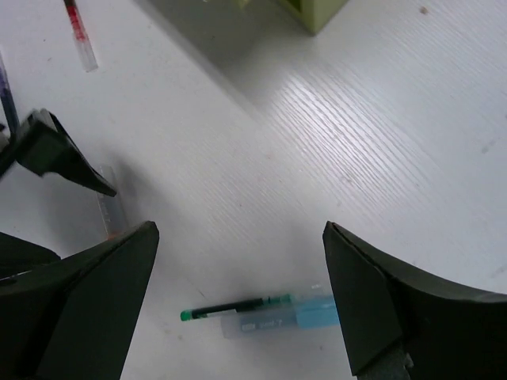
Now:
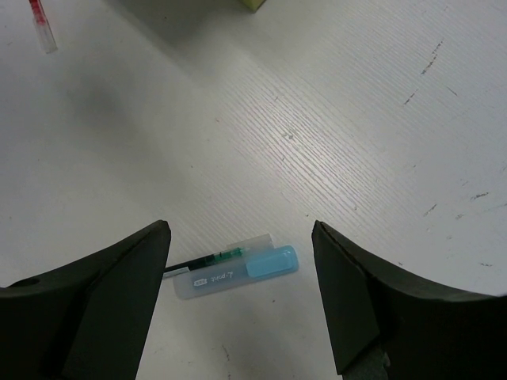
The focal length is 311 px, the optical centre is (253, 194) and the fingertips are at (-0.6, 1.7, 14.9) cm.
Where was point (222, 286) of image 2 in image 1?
[271, 332]
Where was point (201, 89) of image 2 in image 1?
[251, 121]
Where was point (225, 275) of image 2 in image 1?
[273, 323]
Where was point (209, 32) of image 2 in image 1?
[261, 55]
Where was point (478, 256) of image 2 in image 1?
out of view
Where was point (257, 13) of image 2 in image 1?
[318, 36]
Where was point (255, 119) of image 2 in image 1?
[310, 160]
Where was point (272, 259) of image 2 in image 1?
[323, 310]
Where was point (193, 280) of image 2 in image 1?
[241, 324]
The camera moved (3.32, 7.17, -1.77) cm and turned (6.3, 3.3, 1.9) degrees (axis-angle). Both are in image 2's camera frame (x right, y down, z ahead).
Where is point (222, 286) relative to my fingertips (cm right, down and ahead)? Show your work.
In image 1: (271, 332)
Lens distortion: small
Corrected for the turn = (271, 332) rotated by (-6.3, -3.3, -1.9) degrees = (259, 374)
Disparity in y = 374 − 286 = 88 px
Pixels from centre = 374 − 194 = 180 px
Depth = (focal length × move down − pixels from centre × move ahead) / disparity = (311 × 7.17 − 180 × (-1.77)) / 88 = (2229.87 − (-318.6)) / 88 = 2548.47 / 88 = 29.0 cm
Right of the camera = (x − centre x) × depth / focal length = (222 − 253) × 29.0 / 311 = -2.9 cm
Down from the camera = (y − centre y) × depth / focal length = (286 − 194) × 29.0 / 311 = 8.6 cm
From the fingertips = (right, down, depth) − fingertips = (-2.9, 8.6, 29.0) − (-0.6, 1.7, 14.9) = (-2.3, 6.9, 14.1) cm
Would the fingertips close on that exact spot? no
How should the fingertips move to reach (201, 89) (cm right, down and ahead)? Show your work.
In image 1: (251, 121)
Lens distortion: small
Corrected for the turn = (251, 121) rotated by (-6.3, -3.3, -1.9) degrees = (231, 157)
Disparity in y = 157 − 89 = 68 px
Pixels from centre = 157 − 194 = -37 px
Depth = (focal length × move down − pixels from centre × move ahead) / disparity = (311 × 7.17 − (-37) × (-1.77)) / 68 = (2229.87 − 65.49) / 68 = 2164.38 / 68 = 31.8 cm
Right of the camera ≈ -5.4 cm
Down from the camera ≈ -10.9 cm
From the fingertips = (right, down, depth) − fingertips = (-5.4, -10.9, 31.8) − (-0.6, 1.7, 14.9) = (-4.8, -12.6, 16.9) cm
Would the fingertips close on that exact spot? no
